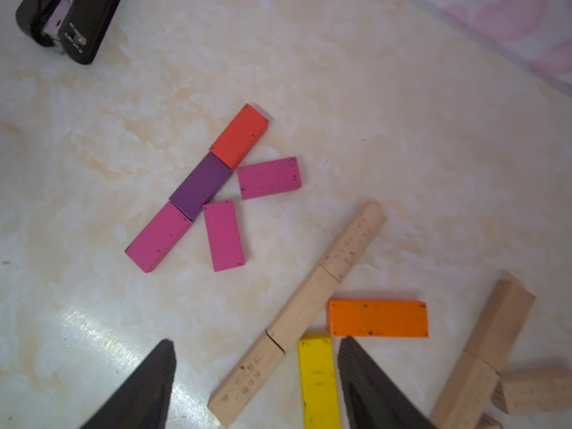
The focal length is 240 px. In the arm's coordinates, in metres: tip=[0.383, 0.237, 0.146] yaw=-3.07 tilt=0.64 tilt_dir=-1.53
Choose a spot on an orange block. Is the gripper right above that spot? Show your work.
Orange block: at (376, 319)
Where the gripper would land: (250, 298)
Gap right in the image ≈ 0.114 m
Gap up in the image ≈ -0.013 m
Image right, in the arm's axes = (cos(yaw), sin(yaw)) = (cos(-3.07), sin(-3.07)) = (-0.997, -0.072)
Image up, in the arm's axes = (-sin(yaw), cos(yaw)) = (0.072, -0.997)
Move = gap right × image right + gap up × image up = 0.114 × (-0.997, -0.072) + (-0.013) × (0.072, -0.997) = (-0.115, 0.005) m
New position = tip + move = (0.383, 0.237) + (-0.115, 0.005) = (0.268, 0.242) m
Distance to move = √((-0.115)² + 0.005²) = 0.115 m
Lined up (within 0.02 m)? 0.115 ≥ 0.02, so no
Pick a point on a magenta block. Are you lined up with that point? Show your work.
Magenta block: at (158, 238)
Where the gripper would land: (250, 298)
Gap right in the image ≈ -0.086 m
Gap up in the image ≈ 0.052 m
Image right, in the arm's axes = (cos(yaw), sin(yaw)) = (cos(-3.07), sin(-3.07)) = (-0.997, -0.072)
Image up, in the arm's axes = (-sin(yaw), cos(yaw)) = (0.072, -0.997)
Move = gap right × image right + gap up × image up = -0.086 × (-0.997, -0.072) + 0.052 × (0.072, -0.997) = (0.089, -0.046) m
New position = tip + move = (0.383, 0.237) + (0.089, -0.046) = (0.472, 0.191) m
Distance to move = √(0.089² + (-0.046)²) = 0.100 m
Lined up (within 0.02 m)? 0.100 ≥ 0.02, so no
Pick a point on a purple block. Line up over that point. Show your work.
Purple block: at (201, 186)
Where the gripper would land: (250, 298)
Gap right in the image ≈ -0.049 m
Gap up in the image ≈ 0.100 m
Image right, in the arm's axes = (cos(yaw), sin(yaw)) = (cos(-3.07), sin(-3.07)) = (-0.997, -0.072)
Image up, in the arm's axes = (-sin(yaw), cos(yaw)) = (0.072, -0.997)
Move = gap right × image right + gap up × image up = -0.049 × (-0.997, -0.072) + 0.100 × (0.072, -0.997) = (0.056, -0.096) m
New position = tip + move = (0.383, 0.237) + (0.056, -0.096) = (0.439, 0.141) m
Distance to move = √(0.056² + (-0.096)²) = 0.111 m
Lined up to begin with (within 0.02 m)? 0.111 ≥ 0.02, so no
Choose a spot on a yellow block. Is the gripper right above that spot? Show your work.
Yellow block: at (317, 379)
Where the gripper would land: (250, 298)
Gap right in the image ≈ 0.059 m
Gap up in the image ≈ -0.060 m
Image right, in the arm's axes = (cos(yaw), sin(yaw)) = (cos(-3.07), sin(-3.07)) = (-0.997, -0.072)
Image up, in the arm's axes = (-sin(yaw), cos(yaw)) = (0.072, -0.997)
Move = gap right × image right + gap up × image up = 0.059 × (-0.997, -0.072) + (-0.060) × (0.072, -0.997) = (-0.063, 0.056) m
New position = tip + move = (0.383, 0.237) + (-0.063, 0.056) = (0.320, 0.293) m
Distance to move = √((-0.063)² + 0.056²) = 0.084 m
Lined up (within 0.02 m)? 0.084 ≥ 0.02, so no
